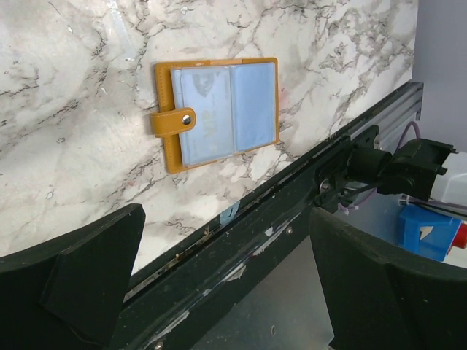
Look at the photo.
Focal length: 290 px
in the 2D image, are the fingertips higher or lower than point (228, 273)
higher
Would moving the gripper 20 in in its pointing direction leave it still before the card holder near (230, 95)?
no
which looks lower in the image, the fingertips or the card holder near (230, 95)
the fingertips
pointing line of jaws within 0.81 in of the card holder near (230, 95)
no
